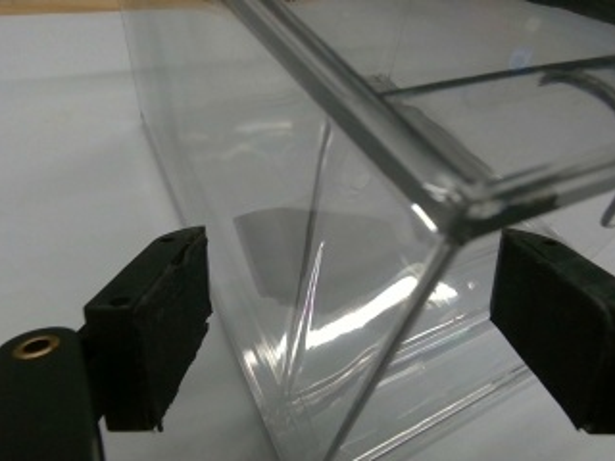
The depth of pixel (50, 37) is 0.26 m.
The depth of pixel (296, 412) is 0.13 m.
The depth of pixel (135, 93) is 0.23 m.
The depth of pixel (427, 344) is 0.15 m.
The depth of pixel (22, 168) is 0.18 m.
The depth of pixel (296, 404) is 0.13 m.
